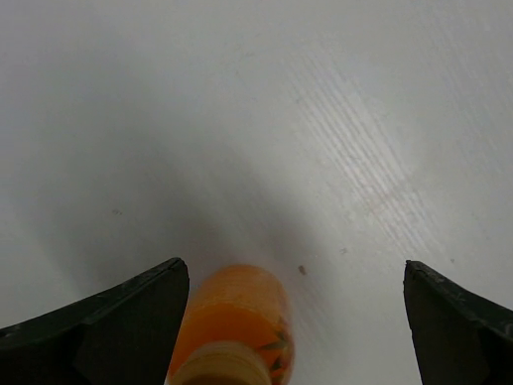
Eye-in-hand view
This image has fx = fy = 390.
**Sideways adjustment for the squat orange bottle?**
left 0.9in

